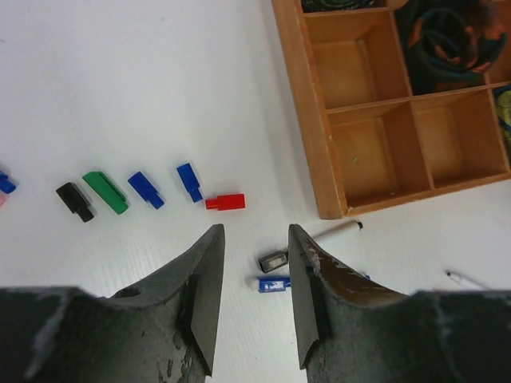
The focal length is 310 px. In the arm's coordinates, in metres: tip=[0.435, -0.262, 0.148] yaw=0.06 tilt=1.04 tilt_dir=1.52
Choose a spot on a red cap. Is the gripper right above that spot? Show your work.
Red cap: at (235, 201)
Going straight down, the gripper lands at: (231, 234)
Gap right in the image ≈ 0.002 m
Gap up in the image ≈ 0.028 m
Image right, in the arm's axes = (cos(yaw), sin(yaw)) = (cos(0.06), sin(0.06)) = (0.998, 0.060)
Image up, in the arm's axes = (-sin(yaw), cos(yaw)) = (-0.060, 0.998)
Move = gap right × image right + gap up × image up = 0.002 × (0.998, 0.060) + 0.028 × (-0.060, 0.998) = (0.000, 0.028) m
Target = tip + move = (0.435, -0.262) + (0.000, 0.028) = (0.435, -0.234) m
Distance to move = √(0.000² + 0.028²) = 0.028 m
Lined up (within 0.02 m)? 0.028 ≥ 0.02, so no
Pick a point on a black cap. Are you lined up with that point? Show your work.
Black cap: at (68, 191)
Going straight down, the gripper lands at: (231, 234)
Gap right in the image ≈ -0.130 m
Gap up in the image ≈ 0.035 m
Image right, in the arm's axes = (cos(yaw), sin(yaw)) = (cos(0.06), sin(0.06)) = (0.998, 0.060)
Image up, in the arm's axes = (-sin(yaw), cos(yaw)) = (-0.060, 0.998)
Move = gap right × image right + gap up × image up = -0.130 × (0.998, 0.060) + 0.035 × (-0.060, 0.998) = (-0.132, 0.027) m
Target = tip + move = (0.435, -0.262) + (-0.132, 0.027) = (0.303, -0.235) m
Distance to move = √((-0.132)² + 0.027²) = 0.135 m
Lined up (within 0.02 m)? 0.135 ≥ 0.02, so no
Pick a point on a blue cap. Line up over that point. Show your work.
Blue cap: at (140, 183)
Going straight down, the gripper lands at: (231, 234)
Gap right in the image ≈ -0.076 m
Gap up in the image ≈ 0.042 m
Image right, in the arm's axes = (cos(yaw), sin(yaw)) = (cos(0.06), sin(0.06)) = (0.998, 0.060)
Image up, in the arm's axes = (-sin(yaw), cos(yaw)) = (-0.060, 0.998)
Move = gap right × image right + gap up × image up = -0.076 × (0.998, 0.060) + 0.042 × (-0.060, 0.998) = (-0.078, 0.037) m
Target = tip + move = (0.435, -0.262) + (-0.078, 0.037) = (0.357, -0.225) m
Distance to move = √((-0.078)² + 0.037²) = 0.086 m
Already lined up (within 0.02 m)? 0.086 ≥ 0.02, so no
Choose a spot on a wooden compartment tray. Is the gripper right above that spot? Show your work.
Wooden compartment tray: at (386, 147)
Going straight down, the gripper lands at: (231, 234)
Gap right in the image ≈ 0.153 m
Gap up in the image ≈ 0.084 m
Image right, in the arm's axes = (cos(yaw), sin(yaw)) = (cos(0.06), sin(0.06)) = (0.998, 0.060)
Image up, in the arm's axes = (-sin(yaw), cos(yaw)) = (-0.060, 0.998)
Move = gap right × image right + gap up × image up = 0.153 × (0.998, 0.060) + 0.084 × (-0.060, 0.998) = (0.148, 0.093) m
Target = tip + move = (0.435, -0.262) + (0.148, 0.093) = (0.583, -0.169) m
Distance to move = √(0.148² + 0.093²) = 0.175 m
Lined up (within 0.02 m)? 0.175 ≥ 0.02, so no
